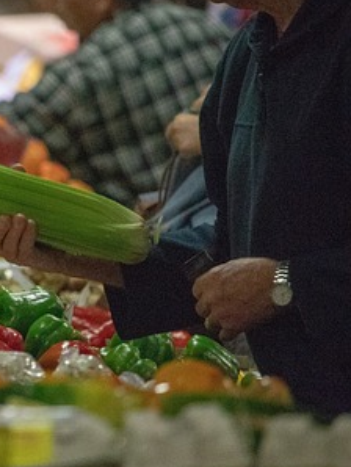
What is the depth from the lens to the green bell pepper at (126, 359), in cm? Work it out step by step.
Edges: (110, 344), (149, 378)
True span across the view ≈ 13.0 cm
Apparent span = √((149 - 110)² + (378 - 344)²) = 52 px
Focal length ≈ 2550 px
Distance from the camera = focal length × true span / apparent span = 2550 × 13.0 / 52 = 637.5 cm
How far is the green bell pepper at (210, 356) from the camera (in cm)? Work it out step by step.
Edges: (186, 345), (240, 368)
True span across the view ≈ 15.3 cm
Apparent span = √((240 - 186)² + (368 - 345)²) = 59 px
Distance from the camera = focal length × true span / apparent span = 2550 × 15.3 / 59 = 661.3 cm
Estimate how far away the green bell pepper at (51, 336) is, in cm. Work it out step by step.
Edges: (24, 349), (73, 326)
True span across the view ≈ 14.4 cm
Apparent span = √((73 - 24)² + (349 - 326)²) = 54 px
Distance from the camera = focal length × true span / apparent span = 2550 × 14.4 / 54 = 680.0 cm
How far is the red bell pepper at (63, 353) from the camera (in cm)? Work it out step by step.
Edges: (39, 364), (96, 347)
True span across the view ≈ 15.2 cm
Apparent span = √((96 - 39)² + (364 - 347)²) = 59 px
Distance from the camera = focal length × true span / apparent span = 2550 × 15.2 / 59 = 656.9 cm
